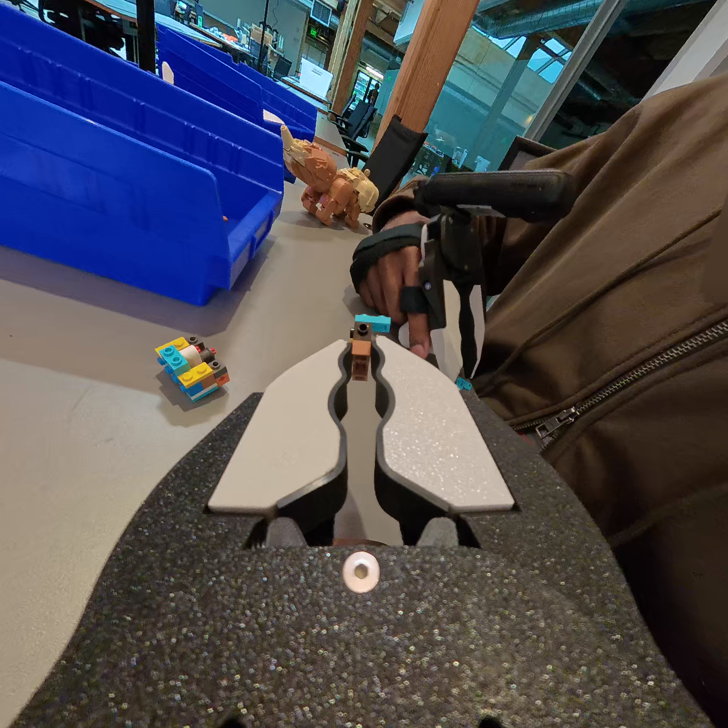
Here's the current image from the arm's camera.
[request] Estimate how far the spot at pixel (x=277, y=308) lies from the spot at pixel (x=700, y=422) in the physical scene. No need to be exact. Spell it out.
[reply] thirty-one centimetres
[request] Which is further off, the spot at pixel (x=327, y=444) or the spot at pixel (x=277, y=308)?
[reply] the spot at pixel (x=277, y=308)
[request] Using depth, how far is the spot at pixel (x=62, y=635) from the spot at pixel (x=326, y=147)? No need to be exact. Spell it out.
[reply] one hundred eighty-six centimetres
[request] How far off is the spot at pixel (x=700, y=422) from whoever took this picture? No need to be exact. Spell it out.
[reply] eighteen centimetres
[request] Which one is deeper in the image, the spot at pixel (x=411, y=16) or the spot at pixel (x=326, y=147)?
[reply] the spot at pixel (x=411, y=16)
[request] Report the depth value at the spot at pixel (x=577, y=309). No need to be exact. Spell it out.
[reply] twenty-seven centimetres
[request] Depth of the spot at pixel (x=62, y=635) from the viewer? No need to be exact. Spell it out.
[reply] ten centimetres
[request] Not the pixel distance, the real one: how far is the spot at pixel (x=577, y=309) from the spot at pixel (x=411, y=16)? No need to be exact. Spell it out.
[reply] seven hundred eighteen centimetres
